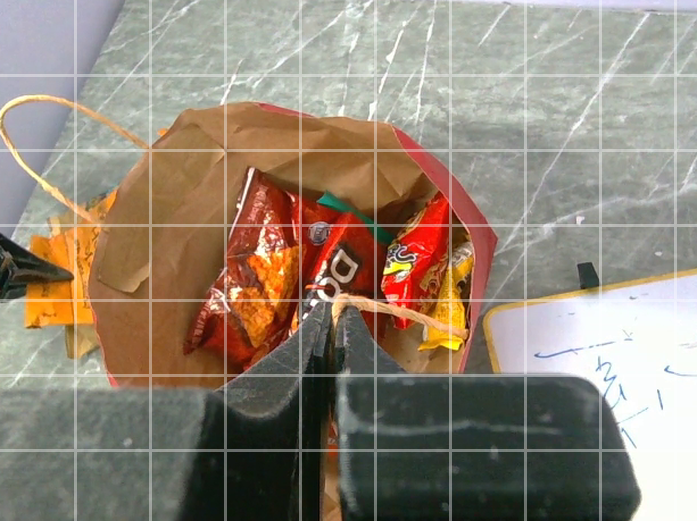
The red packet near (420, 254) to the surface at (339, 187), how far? roughly 9.9 centimetres
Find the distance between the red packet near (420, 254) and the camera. 39.2 centimetres.
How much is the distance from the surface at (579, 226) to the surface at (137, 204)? Close to 42.0 centimetres.
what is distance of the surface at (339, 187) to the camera 41.8 centimetres or so.
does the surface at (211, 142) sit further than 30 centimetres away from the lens Yes.
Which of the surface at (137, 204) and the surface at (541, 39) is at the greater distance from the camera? I'd go with the surface at (541, 39).
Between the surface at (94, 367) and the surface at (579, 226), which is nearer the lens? The surface at (579, 226) is closer.
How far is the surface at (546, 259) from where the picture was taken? Looks like 44.9 centimetres.
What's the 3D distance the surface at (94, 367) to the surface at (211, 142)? 37.7 centimetres
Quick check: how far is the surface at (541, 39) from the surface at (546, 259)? About 26.5 centimetres, straight-line.
